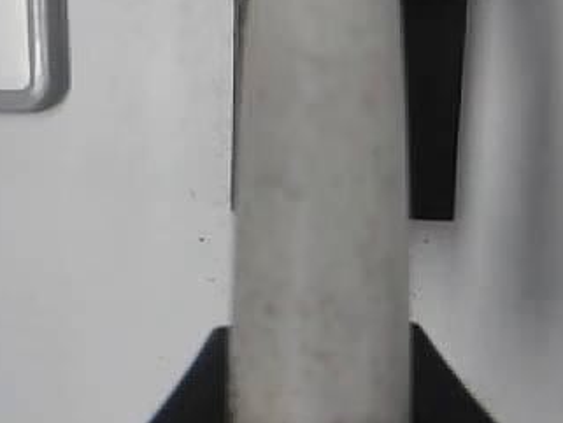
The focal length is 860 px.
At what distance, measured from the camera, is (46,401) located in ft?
1.081

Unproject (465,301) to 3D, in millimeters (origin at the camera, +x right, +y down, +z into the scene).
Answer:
(66, 32, 304)

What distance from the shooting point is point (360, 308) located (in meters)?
0.078

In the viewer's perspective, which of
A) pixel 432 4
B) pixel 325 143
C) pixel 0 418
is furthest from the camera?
pixel 0 418

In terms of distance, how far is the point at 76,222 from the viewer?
1.039ft

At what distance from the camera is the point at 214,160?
0.307 metres

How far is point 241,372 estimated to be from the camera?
8.1 centimetres

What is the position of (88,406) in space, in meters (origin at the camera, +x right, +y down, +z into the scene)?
(-0.072, 0.073, 0.328)

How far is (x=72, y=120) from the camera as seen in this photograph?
311mm

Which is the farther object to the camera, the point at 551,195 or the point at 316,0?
the point at 551,195

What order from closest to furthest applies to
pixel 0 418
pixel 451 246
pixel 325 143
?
pixel 325 143
pixel 451 246
pixel 0 418

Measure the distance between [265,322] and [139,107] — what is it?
23.9 cm

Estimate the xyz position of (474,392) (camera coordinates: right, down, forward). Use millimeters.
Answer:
(70, 66, 309)

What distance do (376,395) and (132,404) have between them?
261 mm

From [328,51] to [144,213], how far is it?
240 mm

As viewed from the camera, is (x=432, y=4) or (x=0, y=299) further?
(x=0, y=299)

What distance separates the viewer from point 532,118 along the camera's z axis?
0.291 m

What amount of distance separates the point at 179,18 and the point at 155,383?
13.3cm

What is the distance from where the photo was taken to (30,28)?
0.303 metres

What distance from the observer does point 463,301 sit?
0.304m

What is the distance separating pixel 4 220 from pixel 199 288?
0.075m

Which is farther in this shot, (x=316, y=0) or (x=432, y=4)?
(x=432, y=4)

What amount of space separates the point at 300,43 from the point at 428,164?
21.9cm
